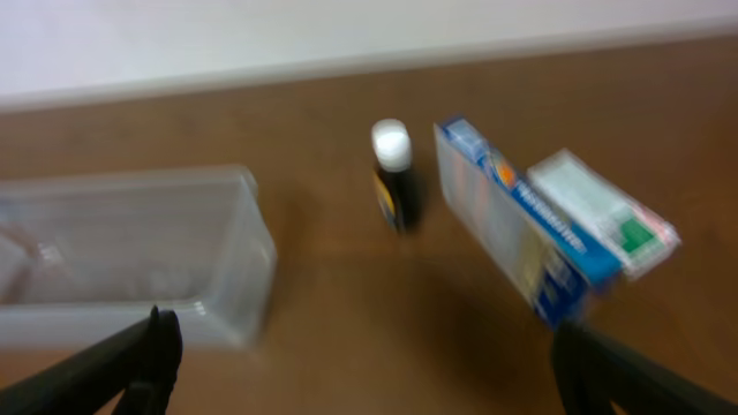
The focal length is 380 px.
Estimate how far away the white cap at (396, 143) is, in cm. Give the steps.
Actual size ~ 3.0 cm
Opposite edges: (374, 149), (409, 140)
Size in pixels = sqrt((409 - 374)**2 + (149 - 140)**2) = 36 px
Depth = focal length * actual size / size in pixels = 380 * 3.0 / 36 = 31.7 cm
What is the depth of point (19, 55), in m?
0.602
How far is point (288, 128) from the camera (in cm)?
51.4
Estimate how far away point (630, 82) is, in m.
0.474
